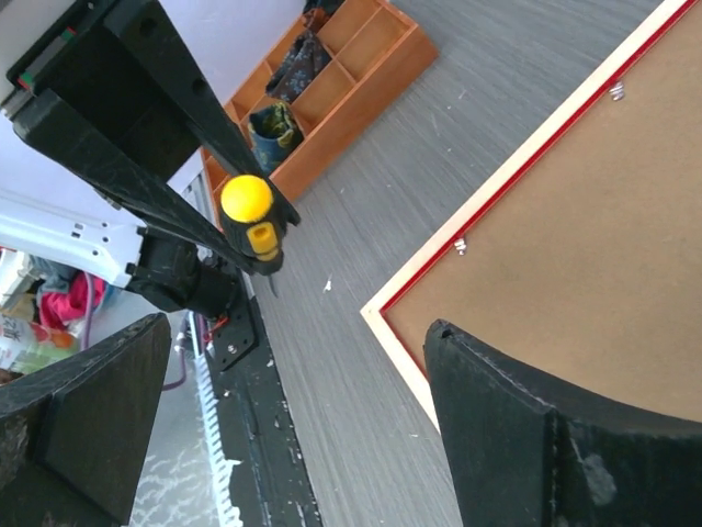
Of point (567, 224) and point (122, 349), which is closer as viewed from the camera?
point (122, 349)

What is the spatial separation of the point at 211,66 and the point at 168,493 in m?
0.610

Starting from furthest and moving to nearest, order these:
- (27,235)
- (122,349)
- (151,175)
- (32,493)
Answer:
(27,235) → (151,175) → (122,349) → (32,493)

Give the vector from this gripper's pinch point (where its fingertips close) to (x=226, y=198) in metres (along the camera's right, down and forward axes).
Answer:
(-0.034, -0.047, 0.044)

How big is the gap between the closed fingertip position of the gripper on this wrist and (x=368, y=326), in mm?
323

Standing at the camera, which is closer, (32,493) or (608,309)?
(32,493)

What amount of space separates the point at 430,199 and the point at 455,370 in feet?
1.232

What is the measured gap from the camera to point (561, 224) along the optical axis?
14.85 inches

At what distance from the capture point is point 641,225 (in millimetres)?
341

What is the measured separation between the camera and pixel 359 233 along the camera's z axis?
1.720ft

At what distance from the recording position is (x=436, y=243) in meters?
0.431

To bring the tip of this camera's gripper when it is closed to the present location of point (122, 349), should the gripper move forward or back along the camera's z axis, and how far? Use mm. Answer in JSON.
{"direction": "back", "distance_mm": 40}

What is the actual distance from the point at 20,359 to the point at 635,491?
0.977 metres

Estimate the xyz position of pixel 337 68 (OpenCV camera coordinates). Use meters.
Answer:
(-0.019, -0.248, 0.607)

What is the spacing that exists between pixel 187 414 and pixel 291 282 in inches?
8.60

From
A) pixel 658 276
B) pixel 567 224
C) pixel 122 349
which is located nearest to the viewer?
pixel 122 349

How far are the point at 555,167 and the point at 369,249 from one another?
0.628 ft

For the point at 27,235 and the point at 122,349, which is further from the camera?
the point at 27,235

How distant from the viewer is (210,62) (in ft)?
2.349

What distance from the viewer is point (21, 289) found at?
1.232 m

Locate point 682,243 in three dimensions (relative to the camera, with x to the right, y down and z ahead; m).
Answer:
(0.210, -0.013, 0.322)

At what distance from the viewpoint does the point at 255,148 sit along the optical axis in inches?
23.51

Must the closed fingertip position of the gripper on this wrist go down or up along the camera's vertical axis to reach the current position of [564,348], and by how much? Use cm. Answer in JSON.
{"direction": "down", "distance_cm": 3.9}

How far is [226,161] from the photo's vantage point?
8.83 inches

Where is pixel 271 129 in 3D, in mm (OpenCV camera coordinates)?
(-106, -177, 619)

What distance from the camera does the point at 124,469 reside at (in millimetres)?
106

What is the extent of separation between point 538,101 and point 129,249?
43.4 cm
